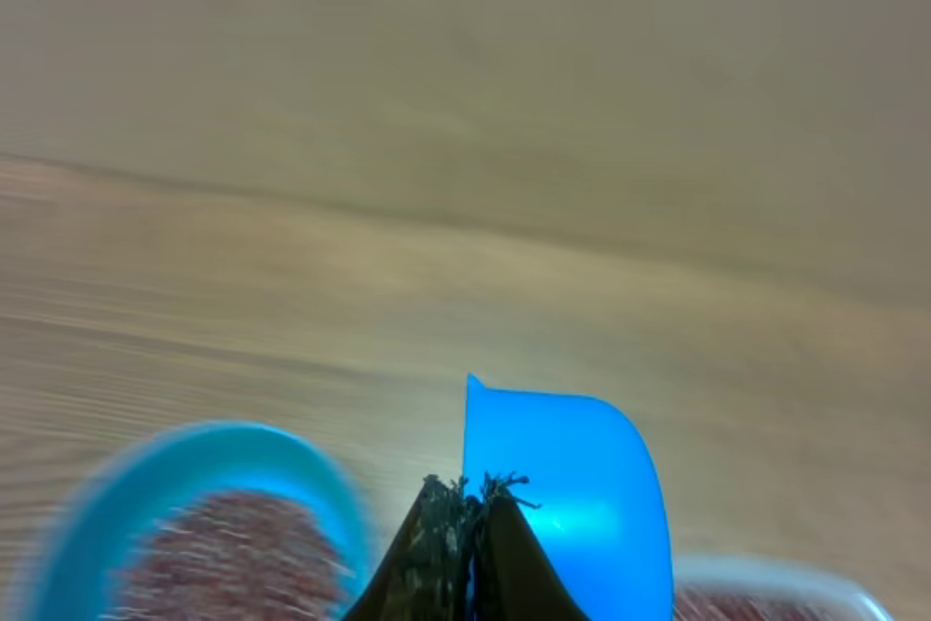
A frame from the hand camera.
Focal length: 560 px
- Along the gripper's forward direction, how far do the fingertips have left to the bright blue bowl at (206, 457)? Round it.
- 0.19 metres.
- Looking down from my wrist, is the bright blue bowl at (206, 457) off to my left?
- Yes.
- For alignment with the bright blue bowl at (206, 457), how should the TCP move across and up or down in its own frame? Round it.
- 0.16 metres left, then 0.15 metres down.
